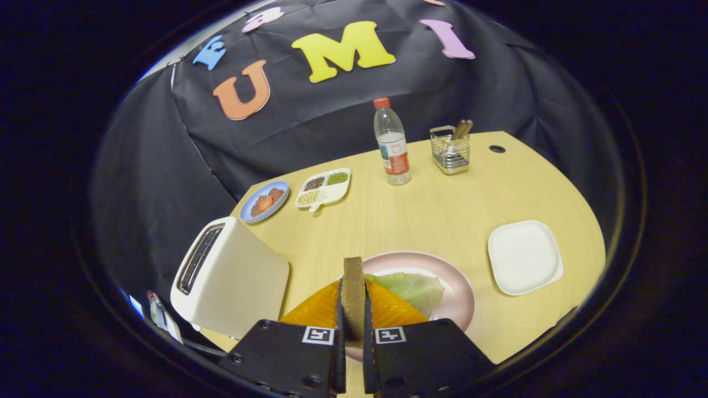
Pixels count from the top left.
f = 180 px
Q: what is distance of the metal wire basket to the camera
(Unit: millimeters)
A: 379 mm
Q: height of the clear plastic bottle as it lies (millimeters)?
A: 226 mm
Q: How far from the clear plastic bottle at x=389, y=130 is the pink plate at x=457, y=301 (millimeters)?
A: 367 mm
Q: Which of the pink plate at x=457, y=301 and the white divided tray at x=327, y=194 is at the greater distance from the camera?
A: the white divided tray
